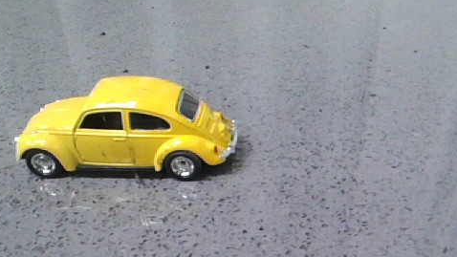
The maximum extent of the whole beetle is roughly 0.107 meters.
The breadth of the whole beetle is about 0.048 meters.
